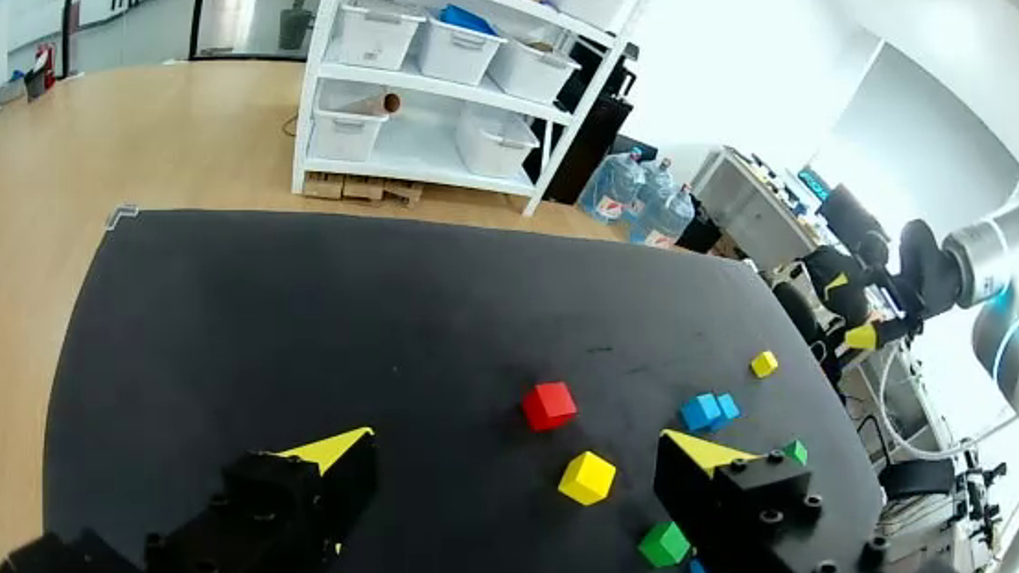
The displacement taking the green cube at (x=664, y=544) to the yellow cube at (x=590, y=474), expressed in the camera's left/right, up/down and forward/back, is 6 centimeters to the left, 6 centimeters up and 2 centimeters forward.
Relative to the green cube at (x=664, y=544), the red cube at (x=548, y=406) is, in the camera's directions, 9 centimeters to the left, 11 centimeters up and 5 centimeters forward.
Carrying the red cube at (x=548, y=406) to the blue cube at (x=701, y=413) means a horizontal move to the right in the frame.
